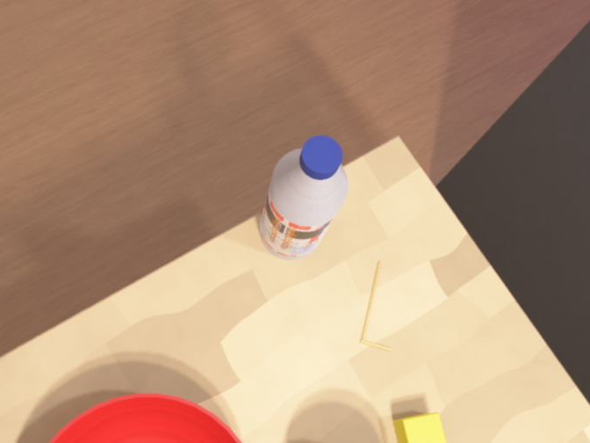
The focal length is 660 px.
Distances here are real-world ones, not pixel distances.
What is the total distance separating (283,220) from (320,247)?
0.382 feet

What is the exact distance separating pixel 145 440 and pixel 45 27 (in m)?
1.075

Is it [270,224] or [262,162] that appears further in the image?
[262,162]

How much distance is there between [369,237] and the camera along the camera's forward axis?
2.165 ft

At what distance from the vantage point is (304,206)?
51.0 cm

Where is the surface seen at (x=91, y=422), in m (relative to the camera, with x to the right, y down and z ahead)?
(-0.165, 0.163, 0.527)

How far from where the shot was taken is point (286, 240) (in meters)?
0.583

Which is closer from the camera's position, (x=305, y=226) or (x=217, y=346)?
(x=305, y=226)

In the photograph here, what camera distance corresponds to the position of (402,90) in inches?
56.28

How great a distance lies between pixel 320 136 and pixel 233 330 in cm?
22.4

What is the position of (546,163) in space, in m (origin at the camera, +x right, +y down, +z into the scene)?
(0.370, -0.085, 0.982)

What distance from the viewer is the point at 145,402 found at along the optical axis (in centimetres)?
53.2

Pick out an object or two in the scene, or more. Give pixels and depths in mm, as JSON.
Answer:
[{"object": "bottle", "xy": [303, 199], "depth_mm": 505}, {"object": "hex key", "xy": [369, 313], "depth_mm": 633}]

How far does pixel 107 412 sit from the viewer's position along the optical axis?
53.0 centimetres

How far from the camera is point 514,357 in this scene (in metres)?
0.642

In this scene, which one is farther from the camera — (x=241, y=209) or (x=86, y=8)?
(x=86, y=8)

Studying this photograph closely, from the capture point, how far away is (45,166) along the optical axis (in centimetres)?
127.2

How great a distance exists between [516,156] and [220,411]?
0.664 m
